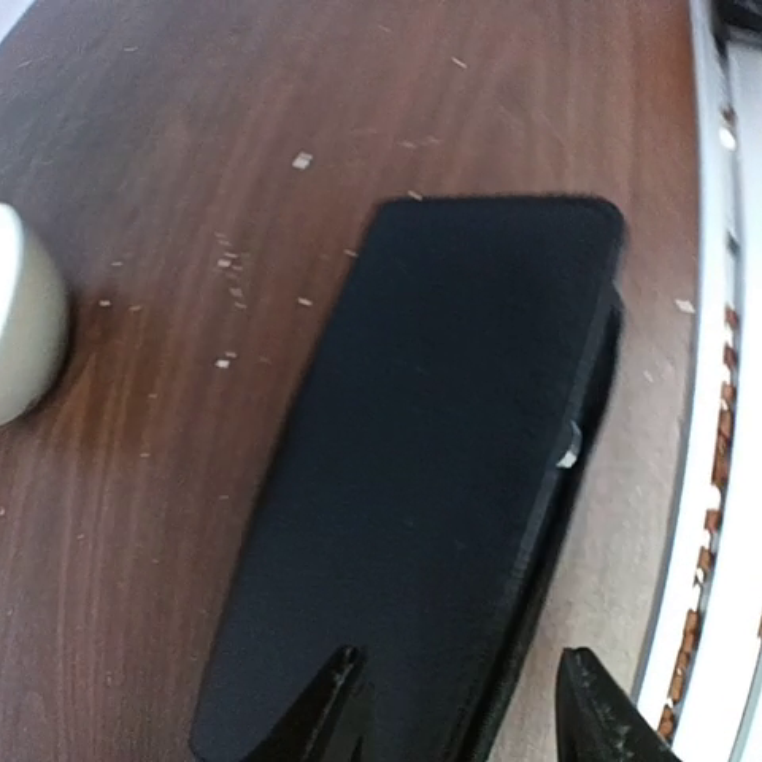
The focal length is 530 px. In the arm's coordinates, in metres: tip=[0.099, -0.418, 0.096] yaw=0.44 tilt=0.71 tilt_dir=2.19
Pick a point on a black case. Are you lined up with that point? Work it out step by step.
Black case: at (415, 508)
Spot straight below the gripper: (482, 643)
Gap right in the picture ~ -0.019 m
Gap up in the picture ~ 0.035 m
Picture right, in the arm's axes = (cos(yaw), sin(yaw)) = (cos(0.44), sin(0.44)) = (0.905, 0.426)
Picture up, in the arm's axes = (-sin(yaw), cos(yaw)) = (-0.426, 0.905)
Move = gap right * picture right + gap up * picture up = -0.019 * (0.905, 0.426) + 0.035 * (-0.426, 0.905) = (-0.032, 0.024) m
Target = tip + move = (0.099, -0.418) + (-0.032, 0.024) = (0.067, -0.394) m
Distance to move = sqrt((-0.032)**2 + 0.024**2) = 0.040 m
Lined up (within 0.02 m)? 0.040 >= 0.02, so no
